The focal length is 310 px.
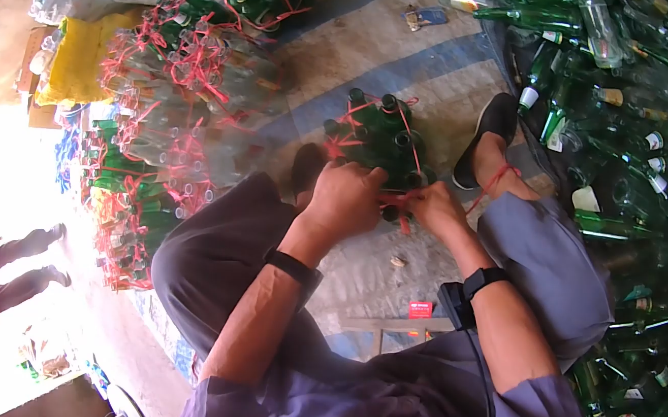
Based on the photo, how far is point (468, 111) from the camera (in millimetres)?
689

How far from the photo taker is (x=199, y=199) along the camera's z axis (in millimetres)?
629

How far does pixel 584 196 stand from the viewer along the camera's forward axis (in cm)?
56.6

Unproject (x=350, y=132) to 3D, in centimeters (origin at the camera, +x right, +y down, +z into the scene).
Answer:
(2.8, -13.3, 53.6)

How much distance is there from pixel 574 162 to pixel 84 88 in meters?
1.609

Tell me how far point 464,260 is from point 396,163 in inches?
10.65

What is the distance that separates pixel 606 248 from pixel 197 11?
1268mm

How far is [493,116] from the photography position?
0.610 metres

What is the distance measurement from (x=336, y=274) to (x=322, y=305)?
9.8cm

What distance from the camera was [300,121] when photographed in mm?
834

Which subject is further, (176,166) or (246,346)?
(176,166)

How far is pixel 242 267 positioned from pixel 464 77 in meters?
0.666

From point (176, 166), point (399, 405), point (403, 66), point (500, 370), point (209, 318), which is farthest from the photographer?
point (403, 66)

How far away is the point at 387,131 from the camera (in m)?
0.581

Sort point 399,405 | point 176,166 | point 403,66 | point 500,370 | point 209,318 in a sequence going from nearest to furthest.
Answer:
point 500,370 → point 399,405 → point 209,318 → point 176,166 → point 403,66

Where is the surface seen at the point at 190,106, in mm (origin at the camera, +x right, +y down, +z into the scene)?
(-436, -322, 850)

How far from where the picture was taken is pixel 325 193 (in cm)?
41.7

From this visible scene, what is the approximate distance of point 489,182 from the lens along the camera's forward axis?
1.812ft

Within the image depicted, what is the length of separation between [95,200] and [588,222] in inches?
69.49

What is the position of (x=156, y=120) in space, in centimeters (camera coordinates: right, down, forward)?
(-51.8, -27.3, 78.8)

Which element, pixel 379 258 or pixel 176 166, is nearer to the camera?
pixel 176 166

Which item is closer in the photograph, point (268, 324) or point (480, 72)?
point (268, 324)

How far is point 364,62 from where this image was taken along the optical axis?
76.8 centimetres
